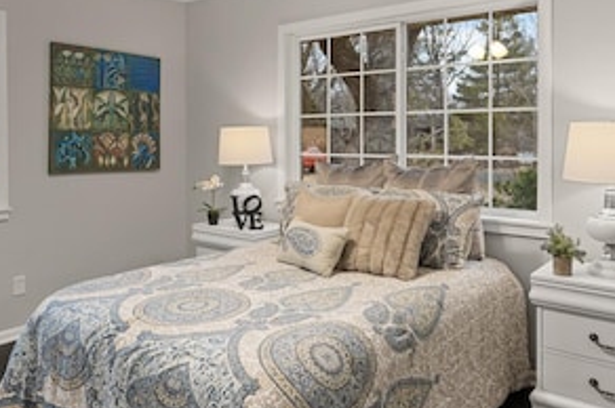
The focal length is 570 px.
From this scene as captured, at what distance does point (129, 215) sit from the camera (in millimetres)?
4489

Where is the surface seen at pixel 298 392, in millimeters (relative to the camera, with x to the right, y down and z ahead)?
(-26, 525, 1645)

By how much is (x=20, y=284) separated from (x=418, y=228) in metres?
2.76

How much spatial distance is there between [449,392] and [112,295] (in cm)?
139

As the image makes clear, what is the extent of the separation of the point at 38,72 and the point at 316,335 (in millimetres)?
3012

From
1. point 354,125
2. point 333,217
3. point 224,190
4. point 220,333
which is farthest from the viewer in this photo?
point 224,190

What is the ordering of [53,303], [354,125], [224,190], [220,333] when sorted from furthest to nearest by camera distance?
[224,190] > [354,125] > [53,303] > [220,333]

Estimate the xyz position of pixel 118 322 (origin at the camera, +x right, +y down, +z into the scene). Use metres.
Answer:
(-0.66, 0.41, 2.03)

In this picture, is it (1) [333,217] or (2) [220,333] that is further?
(1) [333,217]

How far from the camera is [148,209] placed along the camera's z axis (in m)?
4.61

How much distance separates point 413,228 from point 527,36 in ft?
4.40

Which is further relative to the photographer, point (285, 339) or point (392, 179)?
point (392, 179)

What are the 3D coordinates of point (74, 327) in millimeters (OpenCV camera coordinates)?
(-840, 437, 2097)

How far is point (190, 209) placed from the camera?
4.86 m

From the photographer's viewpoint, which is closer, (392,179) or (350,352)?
(350,352)

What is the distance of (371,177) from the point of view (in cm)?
334

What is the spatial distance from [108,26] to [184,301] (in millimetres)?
2814

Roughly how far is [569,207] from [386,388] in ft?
5.26

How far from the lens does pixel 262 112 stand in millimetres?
4290

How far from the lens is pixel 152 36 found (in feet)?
14.8

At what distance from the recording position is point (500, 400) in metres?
2.75

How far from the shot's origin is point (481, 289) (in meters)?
2.63

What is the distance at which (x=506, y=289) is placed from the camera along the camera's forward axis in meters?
2.81
